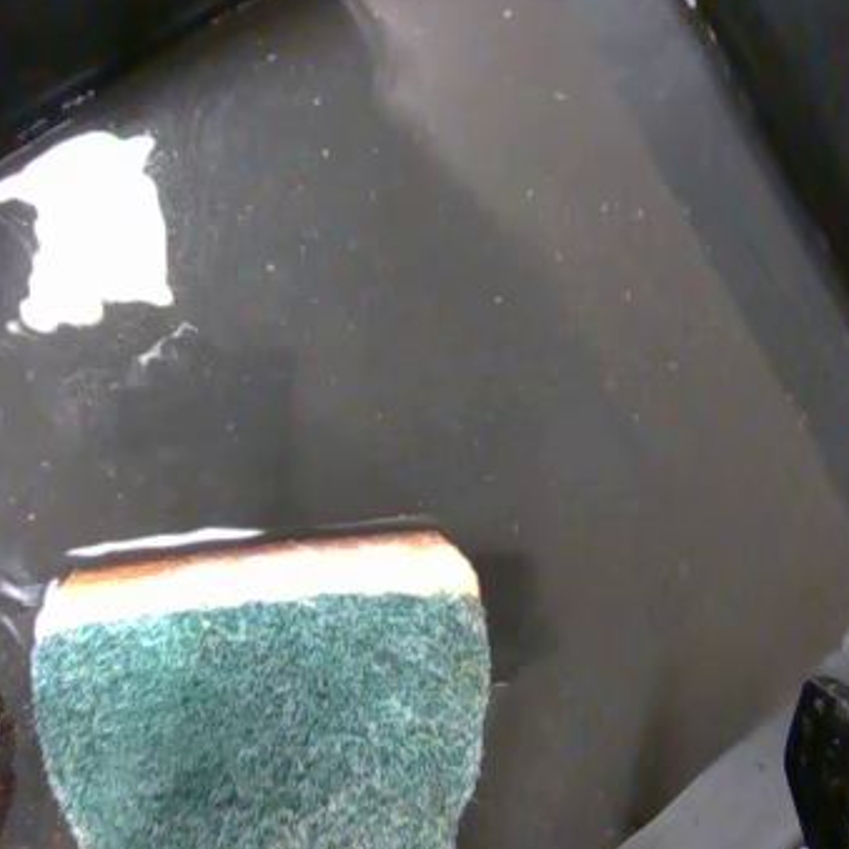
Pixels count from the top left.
In this image, the sponge sits on the gripper's left.
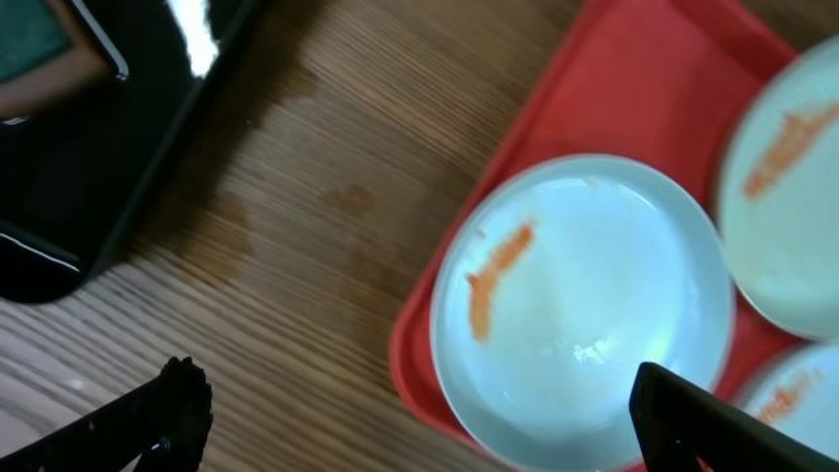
In this image, the green sponge sits on the gripper's left.
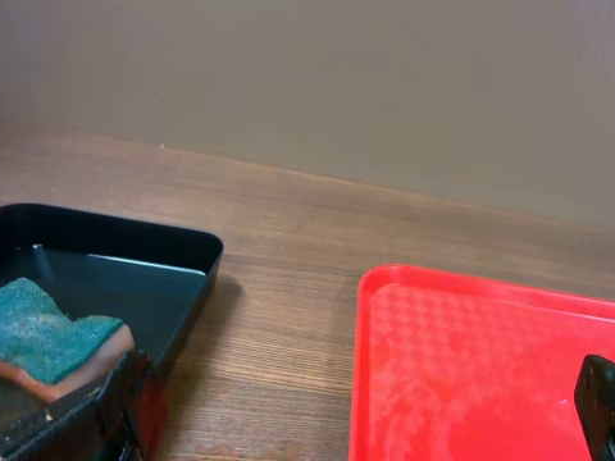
In this image, the green sponge sits on the gripper's left.
